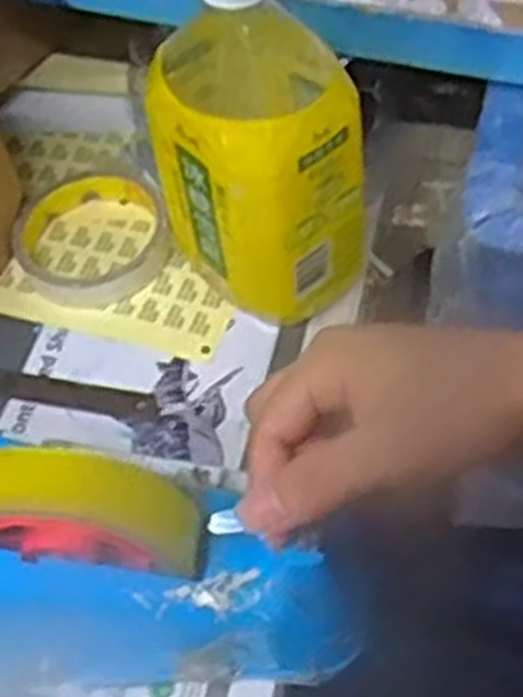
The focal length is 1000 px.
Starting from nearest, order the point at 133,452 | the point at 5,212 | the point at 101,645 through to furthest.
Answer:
the point at 101,645 < the point at 133,452 < the point at 5,212

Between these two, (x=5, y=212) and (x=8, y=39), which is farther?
(x=8, y=39)

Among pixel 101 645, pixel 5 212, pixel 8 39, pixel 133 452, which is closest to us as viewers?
pixel 101 645

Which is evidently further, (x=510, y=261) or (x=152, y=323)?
(x=152, y=323)

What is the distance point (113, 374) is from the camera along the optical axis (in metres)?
0.541

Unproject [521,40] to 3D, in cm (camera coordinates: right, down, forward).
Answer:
(12.3, -14.6, 46.7)

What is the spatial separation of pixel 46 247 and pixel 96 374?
0.318 ft

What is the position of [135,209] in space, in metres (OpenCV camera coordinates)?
(-0.076, -0.084, 0.604)

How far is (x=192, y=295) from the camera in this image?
56.5 centimetres

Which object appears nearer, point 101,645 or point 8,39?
point 101,645

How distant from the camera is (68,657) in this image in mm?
416

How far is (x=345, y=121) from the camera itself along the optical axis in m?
0.449

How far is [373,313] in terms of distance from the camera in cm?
56.1

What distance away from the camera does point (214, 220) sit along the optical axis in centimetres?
49.0

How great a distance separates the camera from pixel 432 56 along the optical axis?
0.487 meters

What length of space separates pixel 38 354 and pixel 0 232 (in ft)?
0.246

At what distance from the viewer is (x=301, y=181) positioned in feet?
1.474

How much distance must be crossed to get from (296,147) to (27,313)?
205 mm

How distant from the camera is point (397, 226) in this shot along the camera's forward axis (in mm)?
581

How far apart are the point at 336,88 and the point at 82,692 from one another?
28.6cm

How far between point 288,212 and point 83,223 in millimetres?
184

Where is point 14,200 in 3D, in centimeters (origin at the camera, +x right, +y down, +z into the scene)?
(-13.9, -8.4, 56.6)

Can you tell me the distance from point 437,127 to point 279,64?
0.166 m
